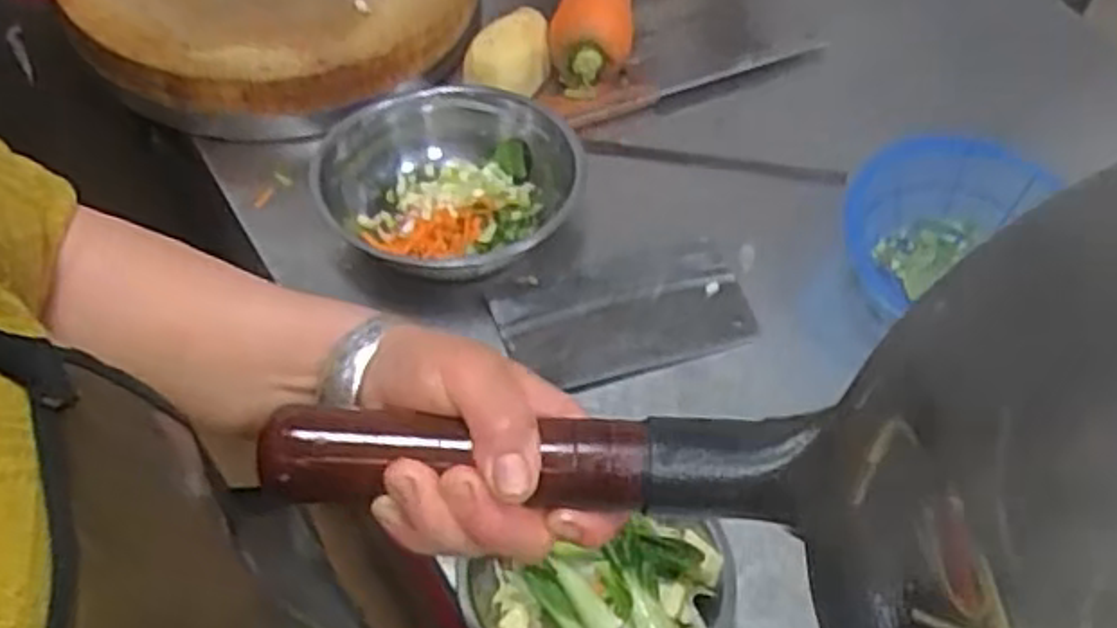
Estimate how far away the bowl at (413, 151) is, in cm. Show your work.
Endpoints: (311, 183), (580, 183)
Physical span ≈ 21.1 cm
Span in the image = 580 − 311 = 269 px
Focal length ≈ 1050 px
Distance from the camera = focal length × physical span ÷ span in the image = 1050 × 21.1 ÷ 269 = 82.4 cm
